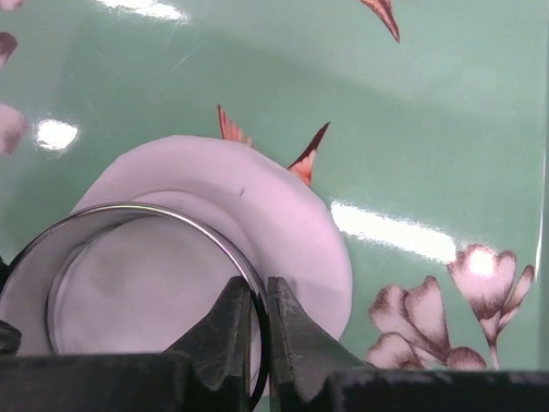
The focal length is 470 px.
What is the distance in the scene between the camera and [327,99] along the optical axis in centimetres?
16.8

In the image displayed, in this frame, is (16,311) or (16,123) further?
(16,123)

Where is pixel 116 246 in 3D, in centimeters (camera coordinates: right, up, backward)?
(-5.4, -1.4, -16.1)

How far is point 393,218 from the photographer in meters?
0.17

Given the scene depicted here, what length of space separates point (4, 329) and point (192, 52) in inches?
4.24

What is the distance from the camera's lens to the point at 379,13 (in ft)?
0.55

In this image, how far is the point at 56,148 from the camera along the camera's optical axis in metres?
0.17

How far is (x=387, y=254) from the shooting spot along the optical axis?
0.17m

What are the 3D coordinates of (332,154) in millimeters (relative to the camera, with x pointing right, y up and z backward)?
(20, 18, -168)

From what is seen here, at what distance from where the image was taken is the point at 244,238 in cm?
15.9

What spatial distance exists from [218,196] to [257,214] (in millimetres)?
15

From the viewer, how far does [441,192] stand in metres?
0.17

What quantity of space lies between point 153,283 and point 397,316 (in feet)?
0.28

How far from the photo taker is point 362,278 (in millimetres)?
167

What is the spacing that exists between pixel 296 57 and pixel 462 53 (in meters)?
0.06
